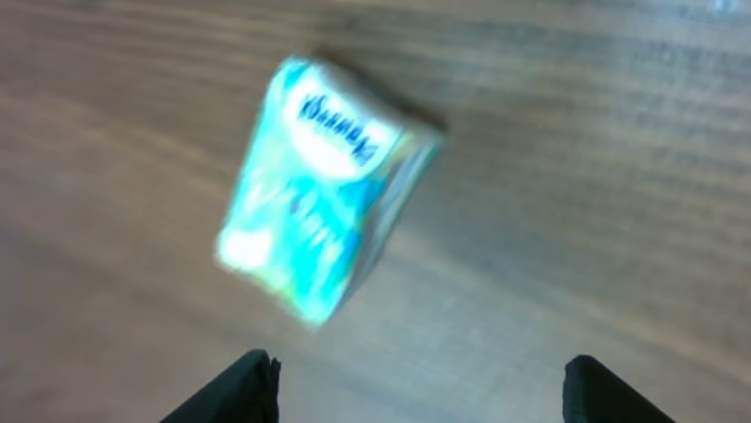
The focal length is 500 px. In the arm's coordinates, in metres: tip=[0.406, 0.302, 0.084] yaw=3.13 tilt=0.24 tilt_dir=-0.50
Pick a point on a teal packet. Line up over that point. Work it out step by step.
Teal packet: pixel (340, 153)
Spot straight below the gripper: (488, 219)
Offset right in the image: about -0.041 m
Offset up in the image: about 0.029 m
Image right, in the arm's axes = (cos(yaw), sin(yaw)) = (cos(3.13), sin(3.13)) = (-1.000, 0.012)
Image up, in the arm's axes = (-sin(yaw), cos(yaw)) = (-0.012, -1.000)
Move = offset right * image right + offset up * image up = -0.041 * (-1.000, 0.012) + 0.029 * (-0.012, -1.000) = (0.041, -0.029) m
Target = tip + move = (0.406, 0.302) + (0.041, -0.029) = (0.447, 0.273) m
Length of the move = sqrt(0.041^2 + (-0.029)^2) = 0.050 m
Lined up before moving (within 0.02 m)? 0.050 >= 0.02, so no
